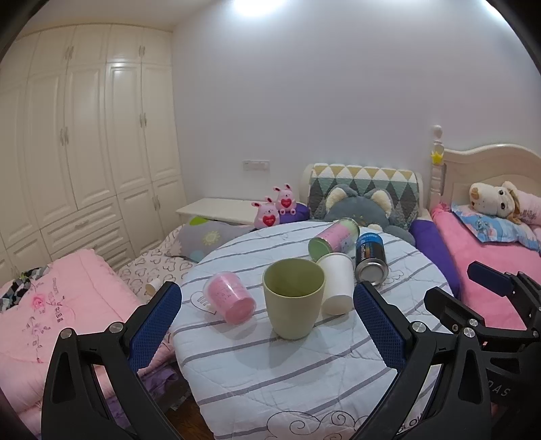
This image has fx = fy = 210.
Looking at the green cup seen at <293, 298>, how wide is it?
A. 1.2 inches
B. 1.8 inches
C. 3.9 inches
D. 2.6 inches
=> D
